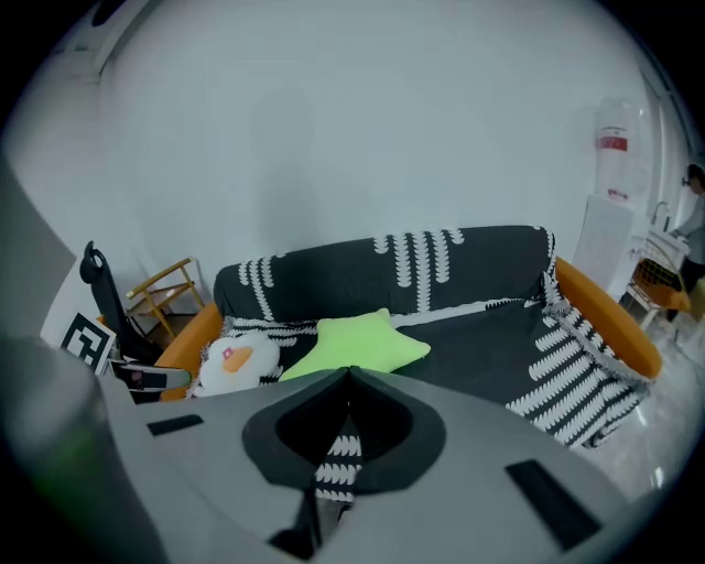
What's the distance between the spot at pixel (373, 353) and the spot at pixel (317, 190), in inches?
20.5 in

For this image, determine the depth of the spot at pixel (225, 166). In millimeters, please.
459 mm

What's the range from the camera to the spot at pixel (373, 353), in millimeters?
364 mm

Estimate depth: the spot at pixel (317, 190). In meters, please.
0.503 m

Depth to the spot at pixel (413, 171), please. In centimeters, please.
44.1 cm

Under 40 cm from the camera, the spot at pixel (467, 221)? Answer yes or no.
No

